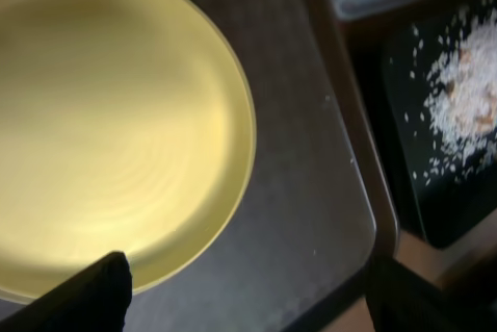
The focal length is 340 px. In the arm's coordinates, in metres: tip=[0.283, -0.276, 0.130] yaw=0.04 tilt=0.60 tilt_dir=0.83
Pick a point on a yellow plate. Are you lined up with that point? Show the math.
Yellow plate: at (83, 129)
Where the gripper would land if it went straight down: (151, 195)
Error right in the picture ≈ -0.039 m
Error up in the picture ≈ 0.042 m
Picture right, in the arm's axes = (cos(yaw), sin(yaw)) = (cos(0.04), sin(0.04)) = (0.999, 0.040)
Picture up, in the arm's axes = (-sin(yaw), cos(yaw)) = (-0.040, 0.999)
Move = error right × picture right + error up × picture up = -0.039 × (0.999, 0.040) + 0.042 × (-0.040, 0.999) = (-0.041, 0.040) m
Goal = tip + move = (0.283, -0.276) + (-0.041, 0.040) = (0.242, -0.236) m
Distance to move = √((-0.041)² + 0.040²) = 0.057 m
Lined up (within 0.02 m)? 0.057 ≥ 0.02, so no
